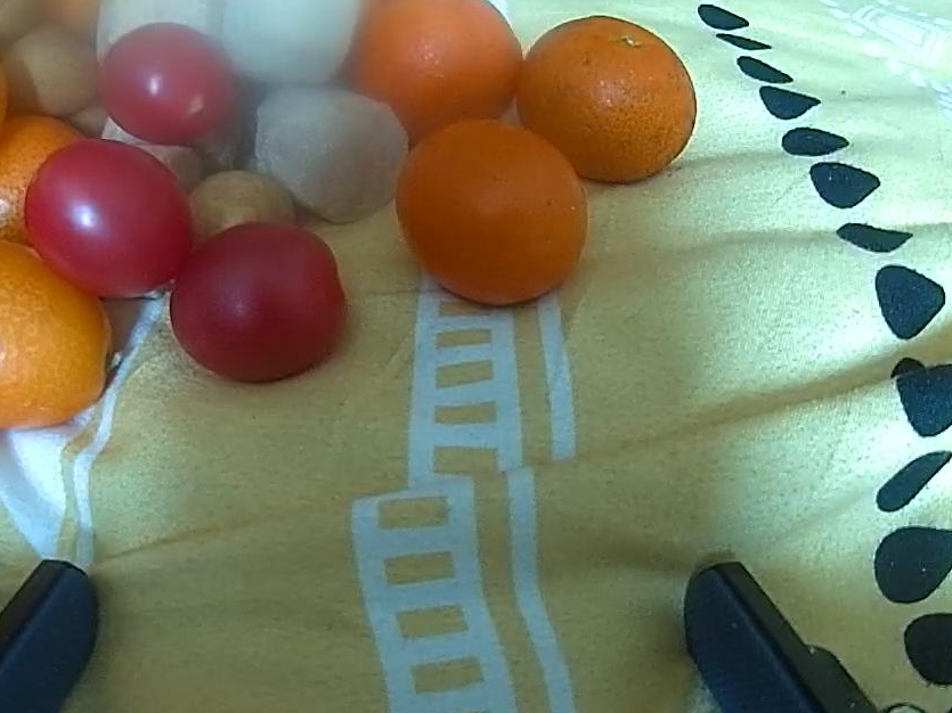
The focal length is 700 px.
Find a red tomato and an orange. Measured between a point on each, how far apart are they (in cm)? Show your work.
Red tomato: pixel (258, 302), depth ≈ 11.0 cm
Orange: pixel (489, 210), depth ≈ 11.1 cm
Difference in the image plane ≈ 4.0 cm
Depth difference = 11.1 − 11.0 = 0.1 cm
Total distance = √(difference in the image plane² + depth difference²) = √(4.0² + 0.1²) = 4.0 cm
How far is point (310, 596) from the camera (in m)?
0.097
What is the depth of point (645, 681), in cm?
8.8
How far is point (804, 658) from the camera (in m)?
0.070
